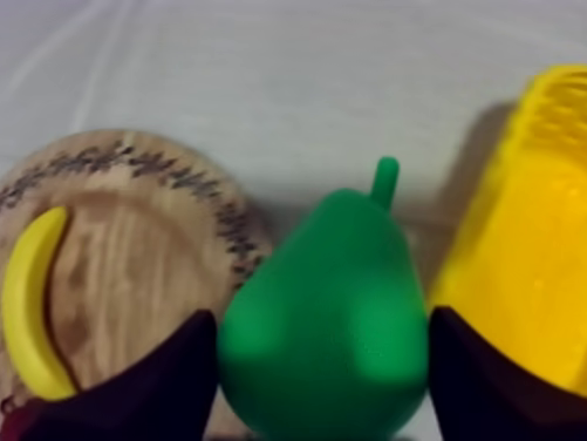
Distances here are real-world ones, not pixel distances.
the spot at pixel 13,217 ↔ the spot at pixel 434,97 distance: 13.6 inches
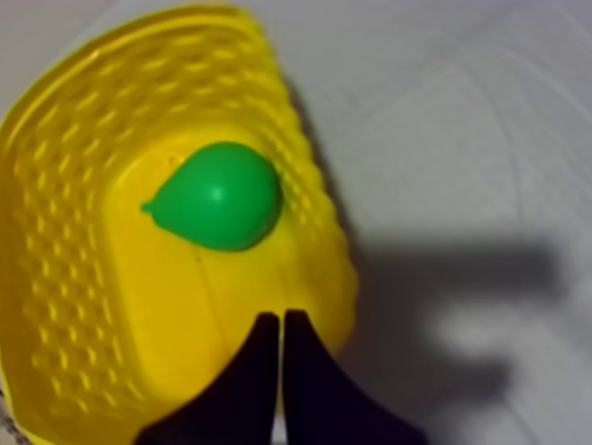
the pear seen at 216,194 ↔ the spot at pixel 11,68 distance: 12.1 inches
